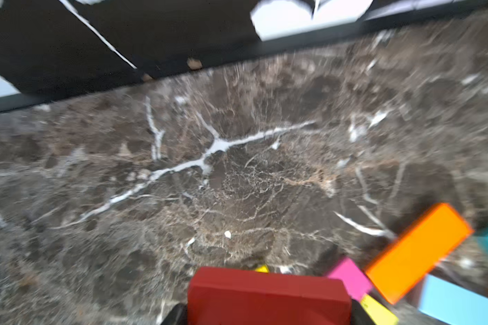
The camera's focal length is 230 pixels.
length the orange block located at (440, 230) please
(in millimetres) 90
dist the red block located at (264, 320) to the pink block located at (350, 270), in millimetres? 134
